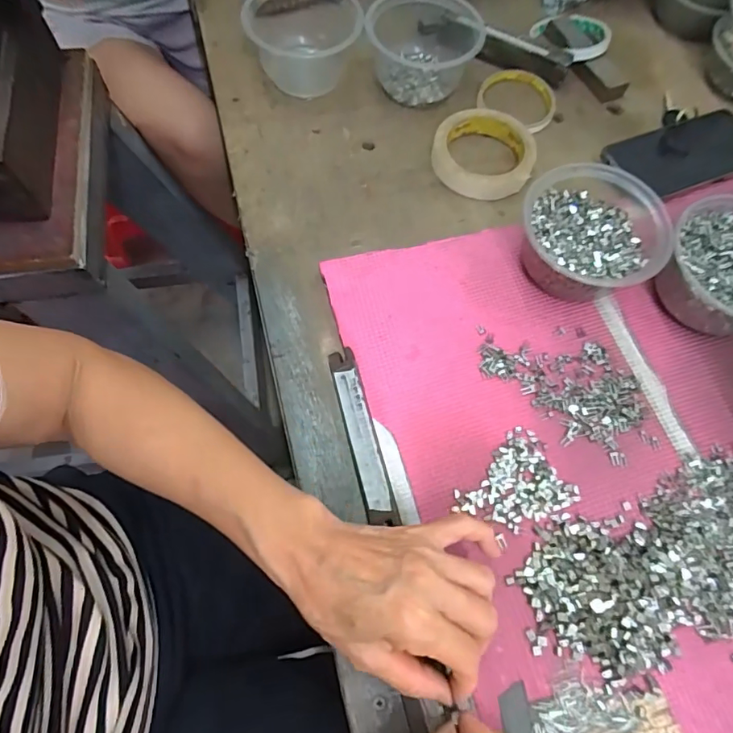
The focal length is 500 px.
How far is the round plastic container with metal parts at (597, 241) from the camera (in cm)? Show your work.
Opposite edges: (522, 232), (673, 232)
Real span ≈ 12.7 cm
Apparent span = 673 - 522 = 151 px
Distance from the camera = focal length * real span / apparent span = 500 * 12.7 / 151 = 42.1 cm
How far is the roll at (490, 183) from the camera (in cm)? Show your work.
Opposite edges: (430, 154), (537, 154)
Real span ≈ 10.6 cm
Apparent span = 537 - 430 = 107 px
Distance from the camera = focal length * real span / apparent span = 500 * 10.6 / 107 = 49.5 cm
